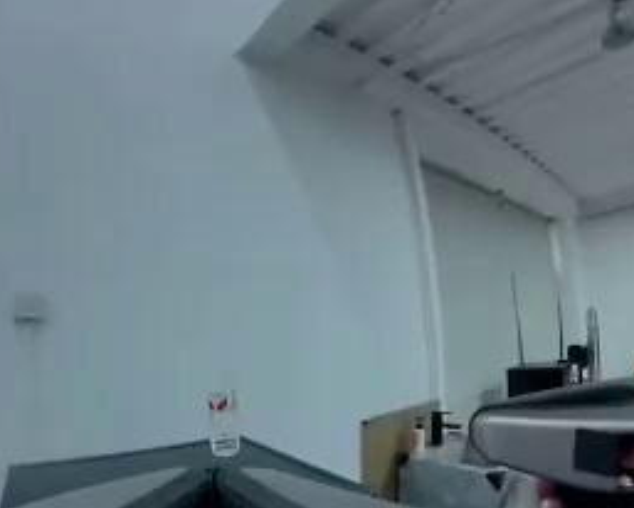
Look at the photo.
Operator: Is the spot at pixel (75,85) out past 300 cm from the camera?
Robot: no
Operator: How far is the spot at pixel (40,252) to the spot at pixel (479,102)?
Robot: approx 314.3 cm
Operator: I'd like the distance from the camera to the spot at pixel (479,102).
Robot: Looks like 291.7 cm.
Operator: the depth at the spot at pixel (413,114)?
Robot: The spot at pixel (413,114) sits about 262.2 cm away.
